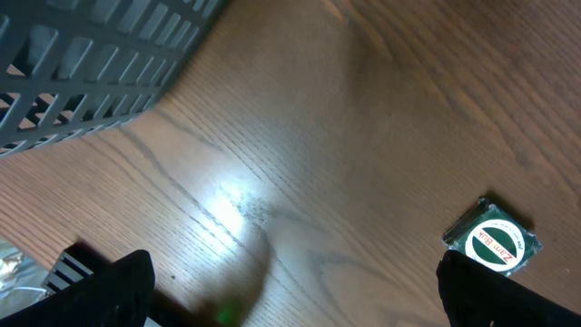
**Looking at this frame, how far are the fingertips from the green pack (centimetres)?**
27.7 centimetres

